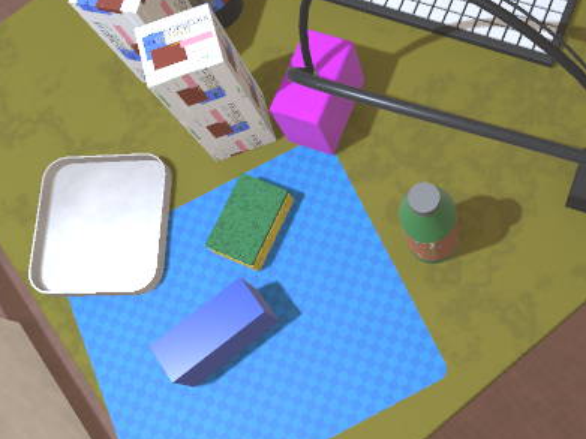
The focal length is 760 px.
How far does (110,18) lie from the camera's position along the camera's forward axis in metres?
0.828

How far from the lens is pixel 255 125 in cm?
87.0

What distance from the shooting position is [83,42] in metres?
1.027

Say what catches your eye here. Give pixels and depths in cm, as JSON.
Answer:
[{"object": "keyboard", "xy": [424, 0], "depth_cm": 91.1}, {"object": "tray", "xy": [101, 225], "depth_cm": 93.9}, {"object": "sponge", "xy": [249, 222], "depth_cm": 86.3}, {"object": "block", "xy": [213, 333], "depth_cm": 80.4}]

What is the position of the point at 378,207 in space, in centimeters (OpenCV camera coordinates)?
(9.9, -1.4, 86.8)

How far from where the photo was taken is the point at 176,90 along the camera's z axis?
0.763 m

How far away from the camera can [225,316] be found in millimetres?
806

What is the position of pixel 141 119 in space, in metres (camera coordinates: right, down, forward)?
(-0.187, -0.126, 0.973)

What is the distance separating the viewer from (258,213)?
0.863m

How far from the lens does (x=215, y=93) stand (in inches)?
30.94

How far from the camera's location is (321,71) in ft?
2.716
